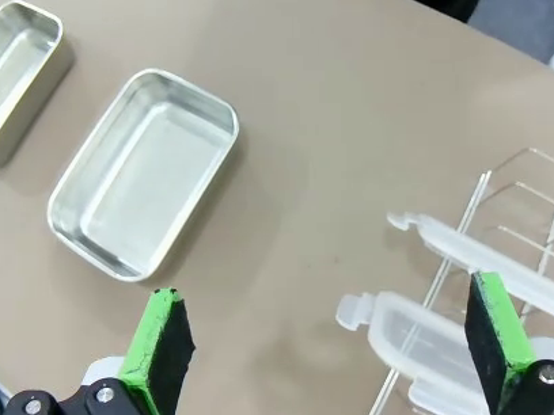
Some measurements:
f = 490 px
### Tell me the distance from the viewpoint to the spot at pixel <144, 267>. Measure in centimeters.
47 cm

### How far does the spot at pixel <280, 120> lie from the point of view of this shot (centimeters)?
49 cm

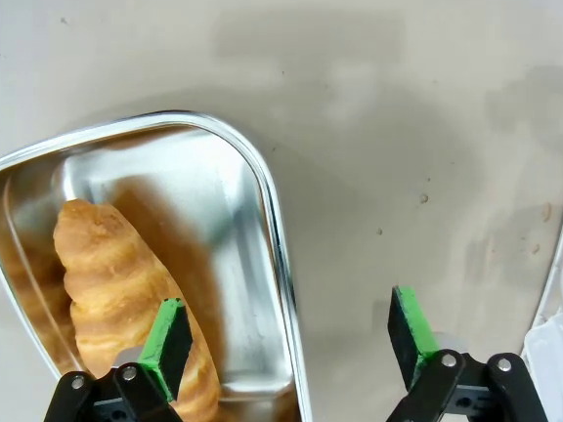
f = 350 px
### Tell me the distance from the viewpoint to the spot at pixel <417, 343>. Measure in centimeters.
10 cm

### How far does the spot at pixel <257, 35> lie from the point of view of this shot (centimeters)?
14 cm

